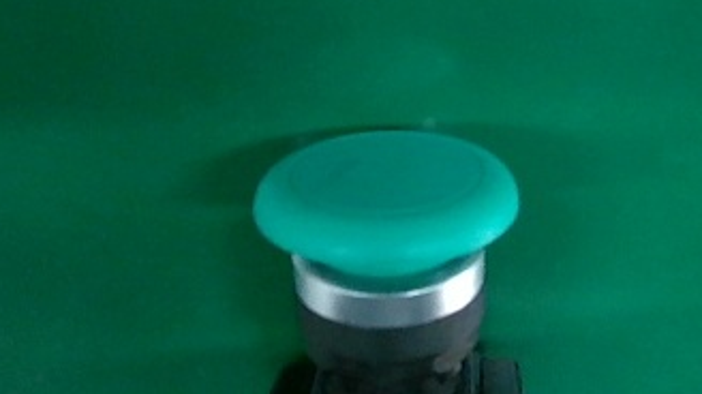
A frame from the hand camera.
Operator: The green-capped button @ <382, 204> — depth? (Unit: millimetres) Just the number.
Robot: 121
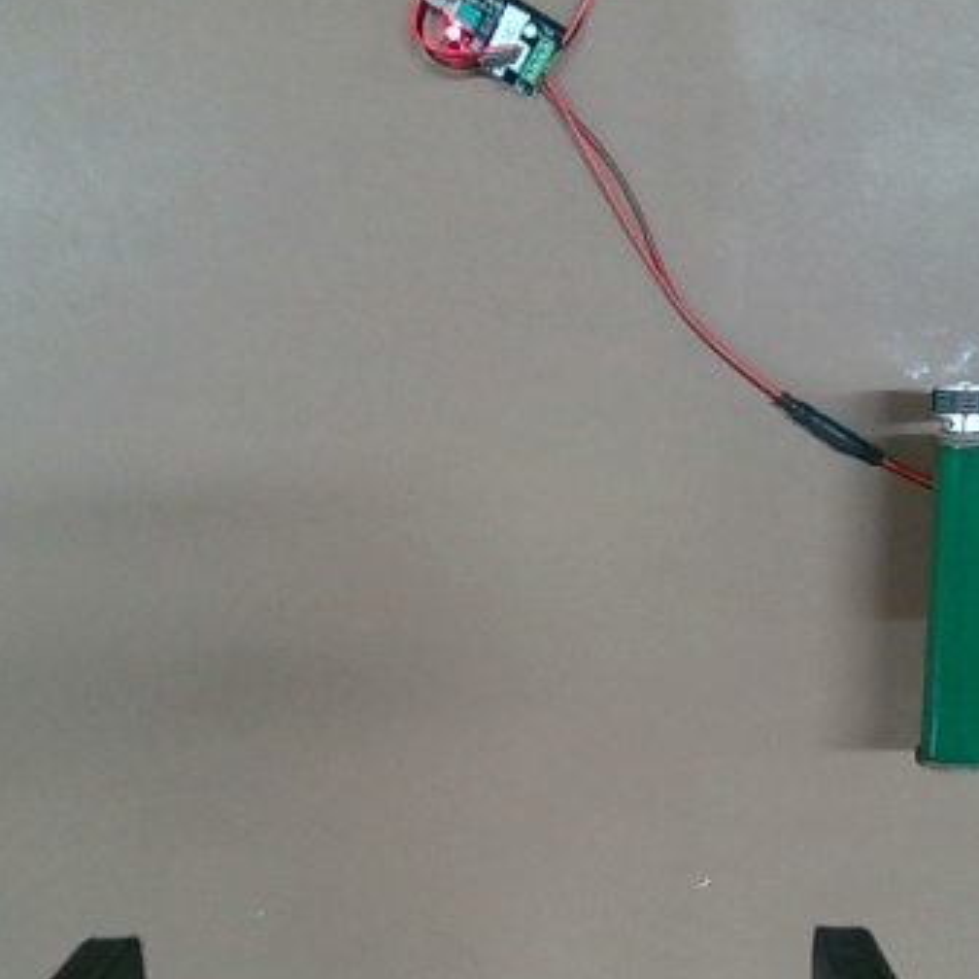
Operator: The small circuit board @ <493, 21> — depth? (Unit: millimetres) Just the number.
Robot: 519
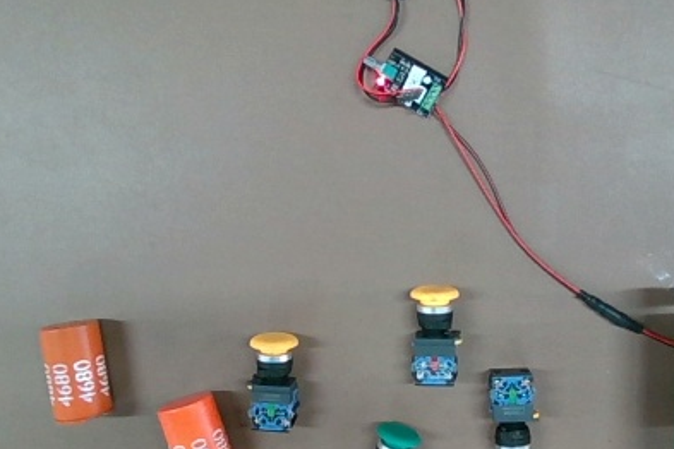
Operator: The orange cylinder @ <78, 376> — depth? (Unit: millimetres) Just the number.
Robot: 537
